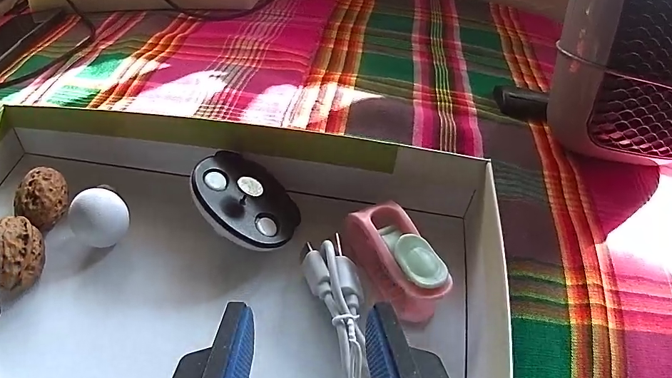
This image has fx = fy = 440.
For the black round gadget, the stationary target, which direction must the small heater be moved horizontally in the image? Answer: Left.
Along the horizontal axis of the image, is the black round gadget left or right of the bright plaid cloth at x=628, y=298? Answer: Left.
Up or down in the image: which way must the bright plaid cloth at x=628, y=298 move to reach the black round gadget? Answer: Up.
